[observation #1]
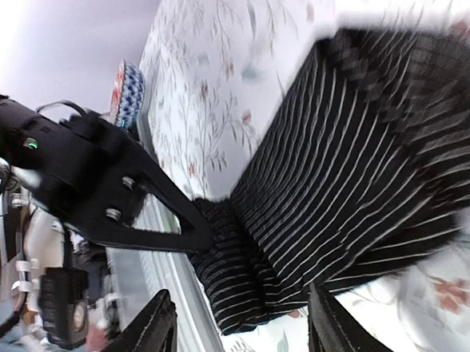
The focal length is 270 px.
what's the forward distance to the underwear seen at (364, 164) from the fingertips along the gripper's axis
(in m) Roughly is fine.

Projected onto the approach axis, the distance from the fingertips to the underwear seen at (364, 164) comes to 0.03 m.

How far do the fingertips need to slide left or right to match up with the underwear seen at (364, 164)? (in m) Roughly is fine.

Lining my fingers up with the underwear seen at (364, 164) takes a sideways move of 0.05 m to the right.

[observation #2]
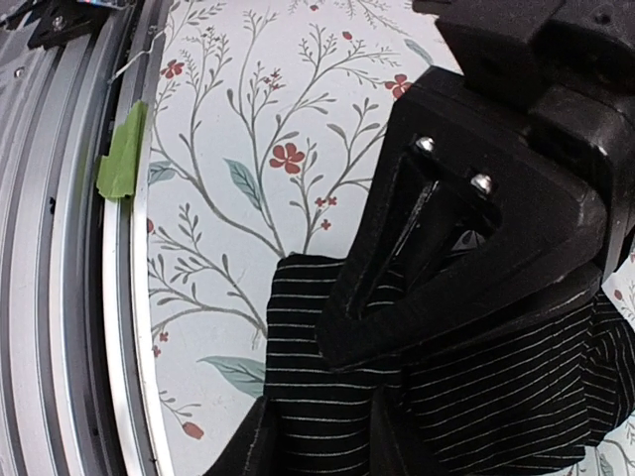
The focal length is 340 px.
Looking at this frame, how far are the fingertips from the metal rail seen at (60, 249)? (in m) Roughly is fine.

Right now, the metal rail seen at (60, 249) is 0.14 m from the gripper tips.

